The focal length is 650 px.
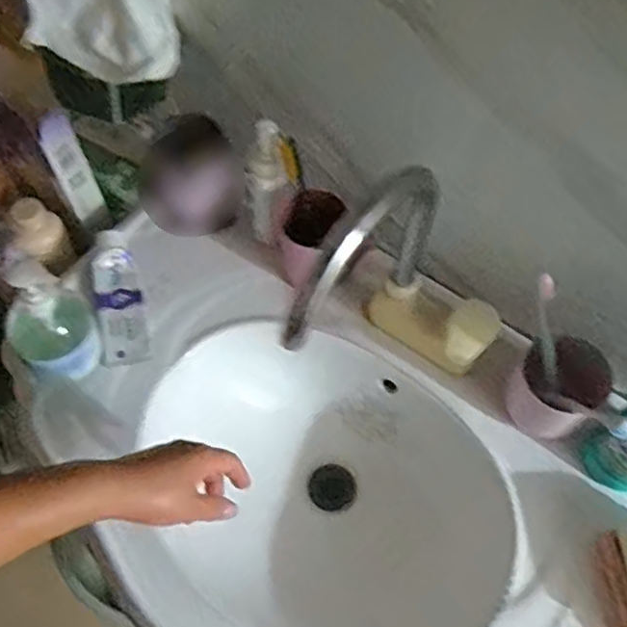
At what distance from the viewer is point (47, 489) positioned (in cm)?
45.9

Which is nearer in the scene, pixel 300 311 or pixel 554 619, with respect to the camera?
pixel 300 311

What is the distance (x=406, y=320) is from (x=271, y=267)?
0.180 metres

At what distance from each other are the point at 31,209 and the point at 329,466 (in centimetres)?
47.9

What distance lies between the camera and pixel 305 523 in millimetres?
826

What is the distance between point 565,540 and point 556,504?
0.035 metres

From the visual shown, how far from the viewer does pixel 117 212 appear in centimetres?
86.7

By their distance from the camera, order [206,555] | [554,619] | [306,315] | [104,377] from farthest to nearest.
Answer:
[206,555] > [104,377] > [554,619] > [306,315]

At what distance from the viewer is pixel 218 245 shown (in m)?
0.805

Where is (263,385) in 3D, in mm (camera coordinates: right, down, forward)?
(-64, 91, 806)

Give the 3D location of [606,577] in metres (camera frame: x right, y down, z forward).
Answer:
(0.279, 0.253, 0.624)

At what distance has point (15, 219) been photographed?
0.760 meters

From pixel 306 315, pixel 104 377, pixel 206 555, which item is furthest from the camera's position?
pixel 206 555

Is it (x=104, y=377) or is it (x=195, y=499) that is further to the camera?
(x=104, y=377)

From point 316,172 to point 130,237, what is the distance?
0.247m

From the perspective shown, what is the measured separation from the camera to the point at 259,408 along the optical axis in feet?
2.673

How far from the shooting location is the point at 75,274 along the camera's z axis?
0.774m

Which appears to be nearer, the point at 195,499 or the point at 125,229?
the point at 195,499

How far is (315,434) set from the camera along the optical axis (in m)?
0.805

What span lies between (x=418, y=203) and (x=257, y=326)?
266 mm

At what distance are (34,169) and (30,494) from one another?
0.461 metres

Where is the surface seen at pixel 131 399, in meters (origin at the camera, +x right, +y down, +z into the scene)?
(-0.207, 0.097, 0.723)

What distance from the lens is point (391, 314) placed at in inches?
28.74
